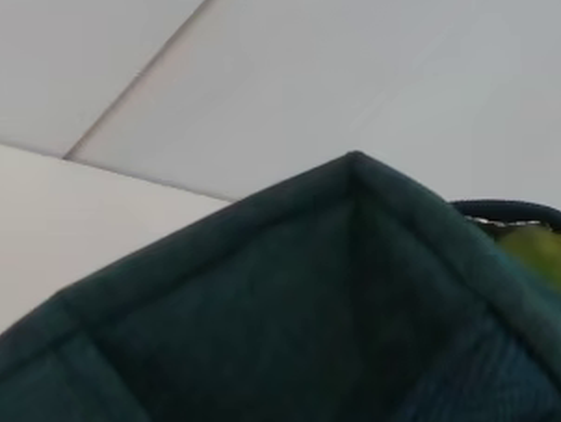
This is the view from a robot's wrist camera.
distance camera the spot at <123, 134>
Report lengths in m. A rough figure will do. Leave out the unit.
0.47

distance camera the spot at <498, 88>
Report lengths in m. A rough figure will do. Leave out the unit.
0.55

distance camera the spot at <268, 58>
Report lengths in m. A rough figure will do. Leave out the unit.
0.46

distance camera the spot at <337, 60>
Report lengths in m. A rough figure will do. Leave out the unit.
0.48

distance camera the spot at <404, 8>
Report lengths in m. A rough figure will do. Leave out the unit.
0.47

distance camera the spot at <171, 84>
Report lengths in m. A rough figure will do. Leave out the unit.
0.45

